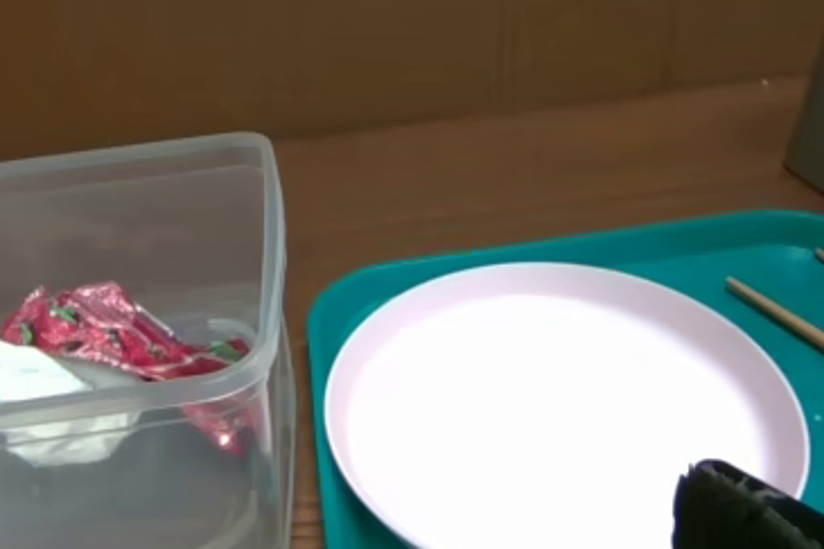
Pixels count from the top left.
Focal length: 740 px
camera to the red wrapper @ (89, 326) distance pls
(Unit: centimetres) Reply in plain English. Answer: Approximately 35.3 cm.
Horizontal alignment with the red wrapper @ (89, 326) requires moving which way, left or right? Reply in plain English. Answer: Confirmed: left.
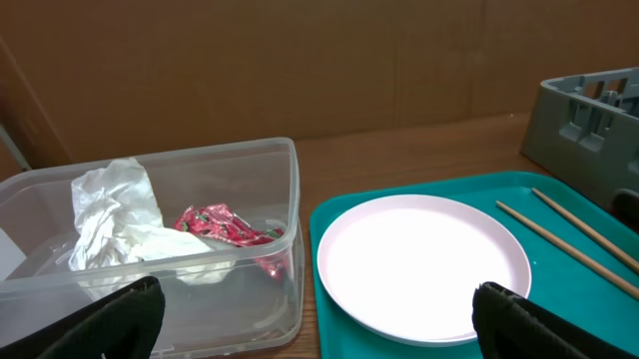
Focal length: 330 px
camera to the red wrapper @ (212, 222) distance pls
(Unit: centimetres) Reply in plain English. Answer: Approximately 34.6 cm.
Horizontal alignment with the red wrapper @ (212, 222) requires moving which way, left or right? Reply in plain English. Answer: Confirmed: left.
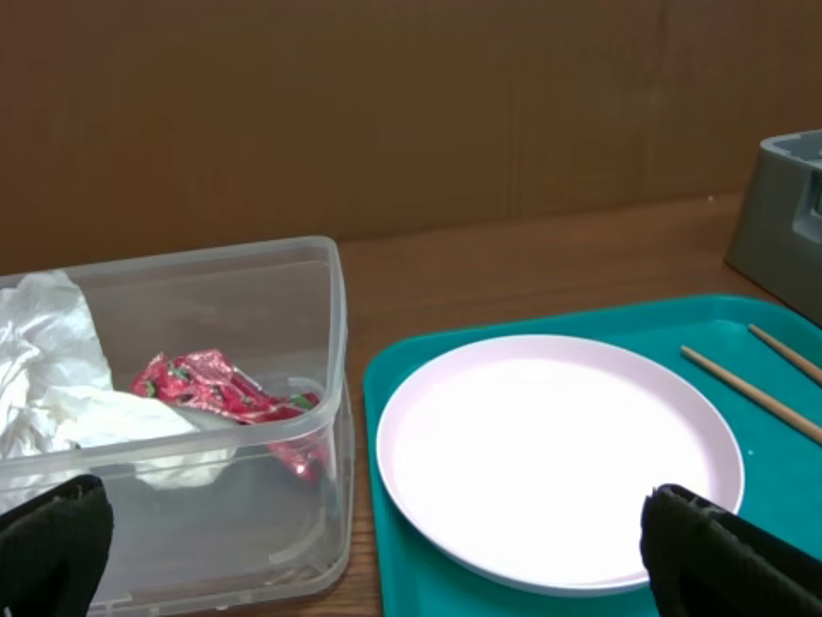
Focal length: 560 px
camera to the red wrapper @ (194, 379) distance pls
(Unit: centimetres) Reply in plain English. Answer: Approximately 35.4 cm.
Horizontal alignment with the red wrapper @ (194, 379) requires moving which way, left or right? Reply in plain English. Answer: Confirmed: left.
